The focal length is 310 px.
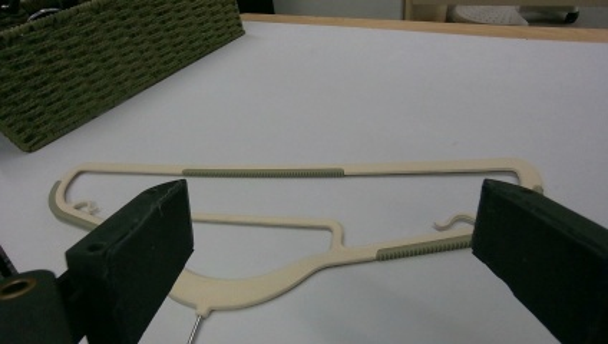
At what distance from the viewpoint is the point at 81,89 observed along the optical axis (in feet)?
1.246

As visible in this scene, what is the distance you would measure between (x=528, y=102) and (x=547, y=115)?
2.3 cm

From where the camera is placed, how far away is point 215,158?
0.975 ft

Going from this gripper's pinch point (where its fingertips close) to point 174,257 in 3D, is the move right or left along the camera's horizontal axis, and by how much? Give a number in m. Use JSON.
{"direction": "left", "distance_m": 0.043}

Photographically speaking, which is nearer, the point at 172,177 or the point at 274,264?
the point at 274,264

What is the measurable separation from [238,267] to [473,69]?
0.313 metres

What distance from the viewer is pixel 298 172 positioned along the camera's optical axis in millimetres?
260

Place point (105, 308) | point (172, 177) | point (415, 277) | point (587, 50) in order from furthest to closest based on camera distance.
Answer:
point (587, 50) → point (172, 177) → point (415, 277) → point (105, 308)

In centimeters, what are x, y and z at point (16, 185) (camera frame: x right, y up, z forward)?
(-29.7, -1.4, 32.0)

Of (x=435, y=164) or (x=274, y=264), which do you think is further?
(x=435, y=164)

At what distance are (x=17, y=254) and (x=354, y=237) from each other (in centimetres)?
26.6

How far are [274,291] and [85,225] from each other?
7.03 inches

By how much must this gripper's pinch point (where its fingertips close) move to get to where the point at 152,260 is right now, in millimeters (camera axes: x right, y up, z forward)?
(-44, -14, -40)

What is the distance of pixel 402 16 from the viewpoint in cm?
143.1

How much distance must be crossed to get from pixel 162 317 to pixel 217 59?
404 mm

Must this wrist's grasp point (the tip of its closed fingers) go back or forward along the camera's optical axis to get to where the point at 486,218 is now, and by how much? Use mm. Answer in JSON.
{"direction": "back", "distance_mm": 24}

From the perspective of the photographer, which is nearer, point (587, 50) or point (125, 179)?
point (125, 179)

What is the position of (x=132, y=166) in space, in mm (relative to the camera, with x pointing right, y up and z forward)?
(-168, 5, 306)

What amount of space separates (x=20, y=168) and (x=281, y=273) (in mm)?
343

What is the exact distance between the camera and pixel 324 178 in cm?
25.1

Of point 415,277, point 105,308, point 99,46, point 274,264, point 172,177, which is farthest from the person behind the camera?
point 99,46

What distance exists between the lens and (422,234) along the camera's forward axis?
0.198m

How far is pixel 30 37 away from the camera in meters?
0.334

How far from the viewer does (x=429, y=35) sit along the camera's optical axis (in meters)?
0.418

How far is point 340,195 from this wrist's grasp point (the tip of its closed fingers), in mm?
125

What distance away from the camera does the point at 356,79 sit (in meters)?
0.363

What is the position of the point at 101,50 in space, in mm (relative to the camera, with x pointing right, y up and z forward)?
(-253, 151, 387)
